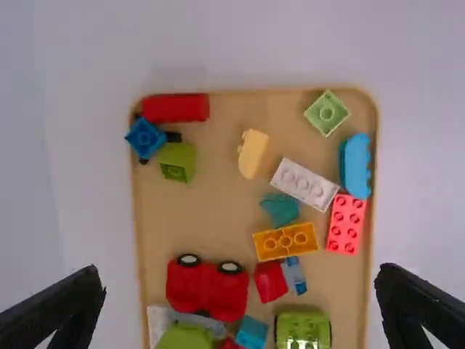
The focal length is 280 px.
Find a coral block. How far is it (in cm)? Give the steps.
Pixel: (346, 223)
Edge pixels: (330, 222), (363, 226)
Apparent size = √((363 - 330)² + (226 - 222)²) = 33 px
True size ≈ 3.3 cm
Distance from the camera = focal length × true size / apparent size = 280 × 3.3 / 33 = 28.0 cm
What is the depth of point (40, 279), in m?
0.377
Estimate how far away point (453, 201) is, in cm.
27.8
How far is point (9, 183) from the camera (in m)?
0.355
